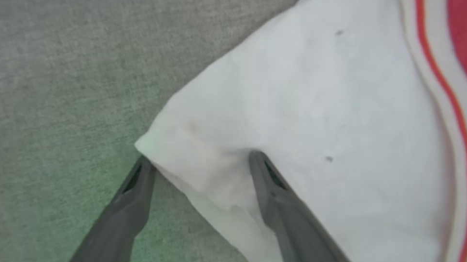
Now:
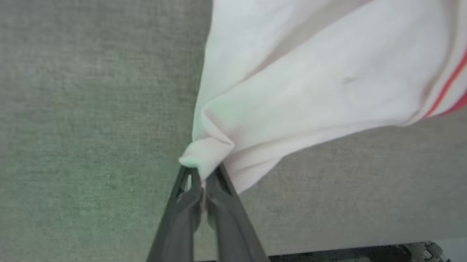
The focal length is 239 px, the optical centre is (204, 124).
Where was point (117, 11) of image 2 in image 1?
out of view
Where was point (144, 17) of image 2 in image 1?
out of view
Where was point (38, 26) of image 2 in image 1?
out of view
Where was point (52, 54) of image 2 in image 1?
out of view
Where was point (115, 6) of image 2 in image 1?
out of view
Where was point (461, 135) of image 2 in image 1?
out of view
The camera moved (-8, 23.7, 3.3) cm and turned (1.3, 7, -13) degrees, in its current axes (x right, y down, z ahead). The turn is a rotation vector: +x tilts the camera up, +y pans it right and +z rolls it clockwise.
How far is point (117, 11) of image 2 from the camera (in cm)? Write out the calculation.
Same point in image 1: out of view, so can't triangulate
Depth ≈ 9.5 cm
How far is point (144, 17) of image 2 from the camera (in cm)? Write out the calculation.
Same point in image 1: out of view, so can't triangulate
Depth ≈ 9.7 cm
